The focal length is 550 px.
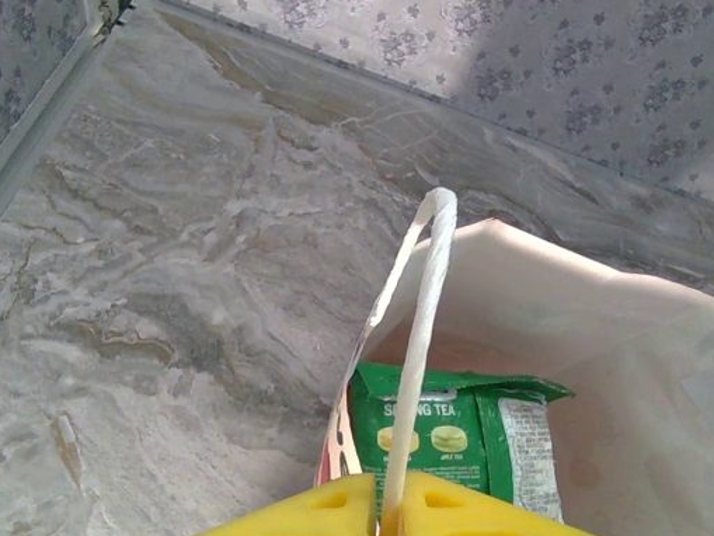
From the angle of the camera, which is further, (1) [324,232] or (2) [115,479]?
(1) [324,232]

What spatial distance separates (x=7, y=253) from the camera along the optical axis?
42.2 cm

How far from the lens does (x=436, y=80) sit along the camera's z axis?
2.100 feet

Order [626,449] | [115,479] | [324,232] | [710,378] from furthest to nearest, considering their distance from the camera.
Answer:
[324,232] → [115,479] → [626,449] → [710,378]

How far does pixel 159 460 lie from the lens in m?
0.38

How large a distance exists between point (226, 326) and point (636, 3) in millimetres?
487

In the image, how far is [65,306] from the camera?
0.41 m

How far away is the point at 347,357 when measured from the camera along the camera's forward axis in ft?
1.49

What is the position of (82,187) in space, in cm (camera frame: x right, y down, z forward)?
(-22.8, -6.7, 46.6)

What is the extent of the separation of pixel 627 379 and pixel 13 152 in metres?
0.52

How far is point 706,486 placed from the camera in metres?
0.26

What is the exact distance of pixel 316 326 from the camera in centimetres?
45.9

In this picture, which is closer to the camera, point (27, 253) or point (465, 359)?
point (465, 359)

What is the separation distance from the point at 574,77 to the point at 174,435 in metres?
0.54

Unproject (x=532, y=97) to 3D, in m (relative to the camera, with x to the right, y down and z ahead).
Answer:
(0.202, -0.196, 0.636)

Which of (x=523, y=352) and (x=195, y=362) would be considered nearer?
(x=523, y=352)

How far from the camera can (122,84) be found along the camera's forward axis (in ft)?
1.74

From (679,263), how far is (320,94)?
448mm

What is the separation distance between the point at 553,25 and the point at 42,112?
0.50 meters

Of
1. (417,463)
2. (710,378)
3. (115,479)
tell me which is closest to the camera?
(417,463)

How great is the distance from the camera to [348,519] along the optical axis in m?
0.07

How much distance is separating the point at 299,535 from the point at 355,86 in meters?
0.60

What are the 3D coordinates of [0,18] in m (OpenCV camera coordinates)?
(-0.295, -0.206, 0.472)
